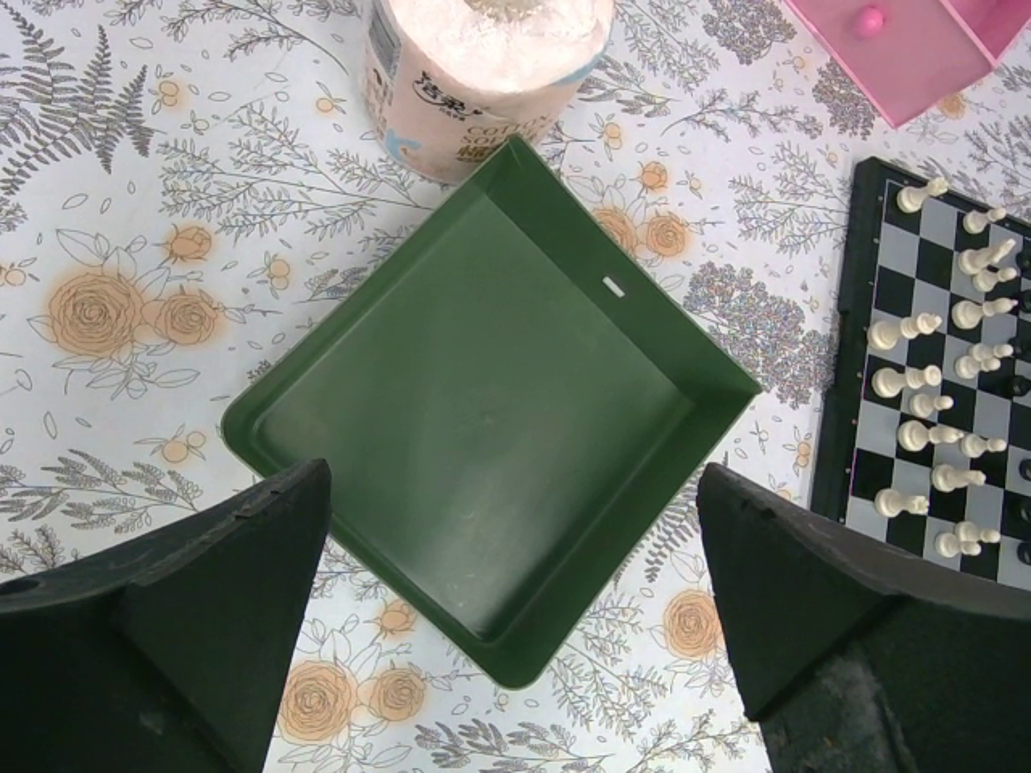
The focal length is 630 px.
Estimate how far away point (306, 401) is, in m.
0.324
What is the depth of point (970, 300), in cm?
44.0
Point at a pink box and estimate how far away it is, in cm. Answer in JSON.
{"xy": [910, 52], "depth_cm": 41.6}
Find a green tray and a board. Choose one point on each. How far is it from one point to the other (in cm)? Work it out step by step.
Green tray: at (509, 401), depth ≈ 35.4 cm
Board: at (899, 272), depth ≈ 42.5 cm
Gap in the image plane ≈ 27.9 cm
Depth gap = 42.5 - 35.4 = 7.1 cm
Distance = sqrt(gap in the image plane^2 + depth gap^2) = sqrt(27.9^2 + 7.1^2) = 28.8 cm
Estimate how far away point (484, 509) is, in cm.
34.4
